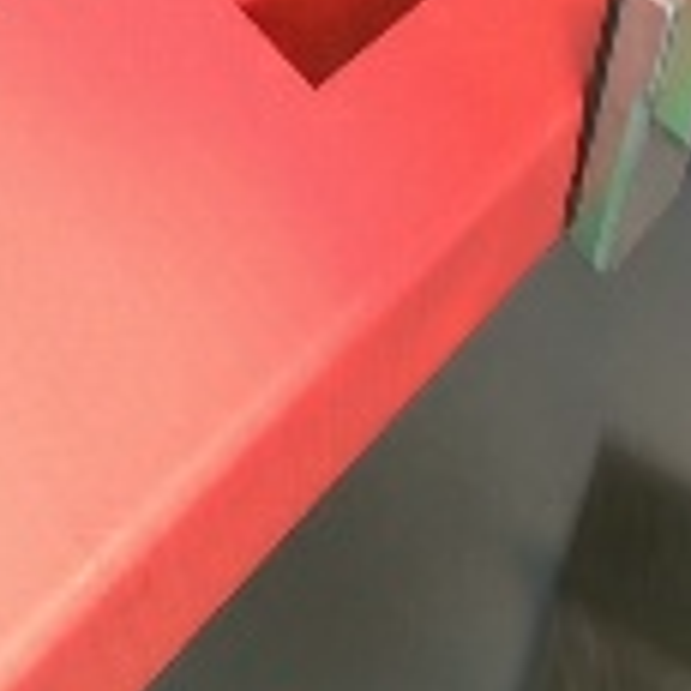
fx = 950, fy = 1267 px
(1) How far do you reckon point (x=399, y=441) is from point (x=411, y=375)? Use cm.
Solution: 18.0 centimetres
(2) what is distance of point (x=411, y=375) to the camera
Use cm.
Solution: 12.8 centimetres
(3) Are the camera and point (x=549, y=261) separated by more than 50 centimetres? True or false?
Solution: false
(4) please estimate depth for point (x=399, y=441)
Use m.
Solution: 0.307 metres
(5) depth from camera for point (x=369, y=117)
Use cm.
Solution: 12.5 centimetres
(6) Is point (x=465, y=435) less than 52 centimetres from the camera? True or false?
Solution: true
